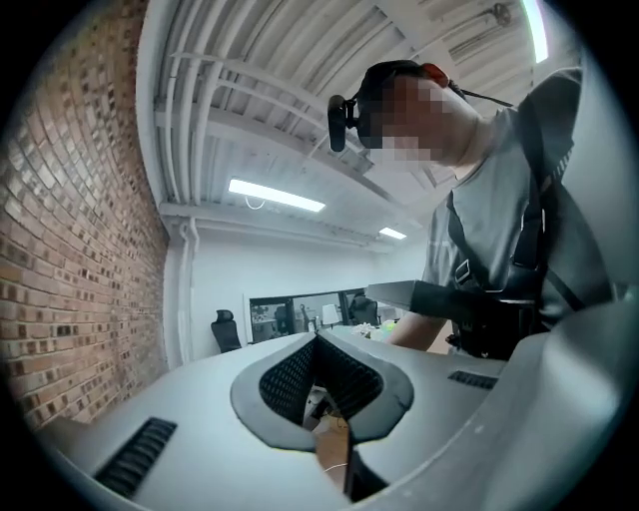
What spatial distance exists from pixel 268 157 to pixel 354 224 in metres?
2.476

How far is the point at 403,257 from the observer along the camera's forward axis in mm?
4162

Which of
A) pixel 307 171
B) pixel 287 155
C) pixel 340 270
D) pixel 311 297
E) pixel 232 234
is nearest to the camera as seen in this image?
pixel 287 155

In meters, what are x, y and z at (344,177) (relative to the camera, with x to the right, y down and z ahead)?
(0.339, -1.009, 1.869)

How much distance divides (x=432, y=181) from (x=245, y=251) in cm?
347.1

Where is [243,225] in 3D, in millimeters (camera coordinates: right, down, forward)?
(-1183, -432, 2175)

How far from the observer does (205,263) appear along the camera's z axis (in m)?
2.063

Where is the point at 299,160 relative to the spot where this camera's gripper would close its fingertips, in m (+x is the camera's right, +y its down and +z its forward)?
(-0.234, -1.083, 1.402)

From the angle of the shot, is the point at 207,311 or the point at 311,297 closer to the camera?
the point at 207,311

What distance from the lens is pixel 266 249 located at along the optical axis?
282.8cm

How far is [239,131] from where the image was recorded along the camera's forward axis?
1.051 meters

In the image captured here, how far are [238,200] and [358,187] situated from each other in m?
1.998

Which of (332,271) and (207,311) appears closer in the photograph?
(207,311)

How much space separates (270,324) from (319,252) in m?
1.975

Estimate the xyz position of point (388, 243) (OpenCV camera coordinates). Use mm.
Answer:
(2157, -305, 4439)

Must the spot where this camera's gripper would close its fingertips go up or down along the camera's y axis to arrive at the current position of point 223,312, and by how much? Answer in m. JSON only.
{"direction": "down", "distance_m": 0.823}

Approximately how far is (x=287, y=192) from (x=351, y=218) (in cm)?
203.9

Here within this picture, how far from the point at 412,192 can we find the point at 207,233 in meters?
3.597

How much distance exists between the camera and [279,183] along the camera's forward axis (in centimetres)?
214.3

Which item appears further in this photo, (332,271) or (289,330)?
(332,271)

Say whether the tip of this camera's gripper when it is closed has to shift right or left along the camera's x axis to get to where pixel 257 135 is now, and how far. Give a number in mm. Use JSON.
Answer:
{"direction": "left", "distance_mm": 590}

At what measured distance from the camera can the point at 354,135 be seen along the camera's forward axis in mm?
1317

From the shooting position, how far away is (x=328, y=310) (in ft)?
4.740

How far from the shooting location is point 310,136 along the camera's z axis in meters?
1.530

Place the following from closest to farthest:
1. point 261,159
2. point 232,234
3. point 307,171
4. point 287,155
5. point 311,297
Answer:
point 287,155
point 261,159
point 307,171
point 232,234
point 311,297

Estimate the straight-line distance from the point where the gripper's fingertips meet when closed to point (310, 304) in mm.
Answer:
3264

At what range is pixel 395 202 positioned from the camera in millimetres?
2752
